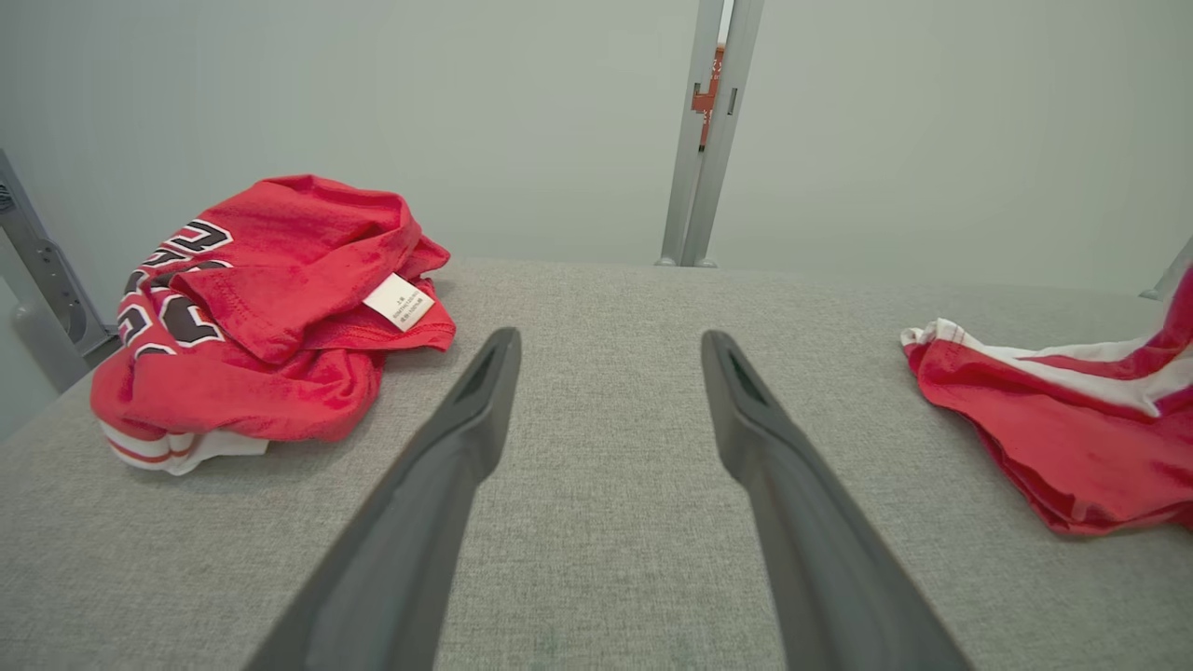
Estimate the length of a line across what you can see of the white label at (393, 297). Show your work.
Actual span ≈ 3.1 cm
Endpoints: (378, 286), (420, 317)
Span in pixels = sqrt((420 - 378)^2 + (317 - 286)^2) = 52 px
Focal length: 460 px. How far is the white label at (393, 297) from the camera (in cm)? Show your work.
Depth = focal length * actual span / span in pixels = 460 * 3.1 / 52 = 27.4 cm
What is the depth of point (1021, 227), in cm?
75.8
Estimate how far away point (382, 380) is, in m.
0.26
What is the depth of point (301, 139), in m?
0.61
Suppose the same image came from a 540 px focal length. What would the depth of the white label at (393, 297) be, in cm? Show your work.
Depth = focal length * actual span / span in pixels = 540 * 3.1 / 52 = 32.2 cm
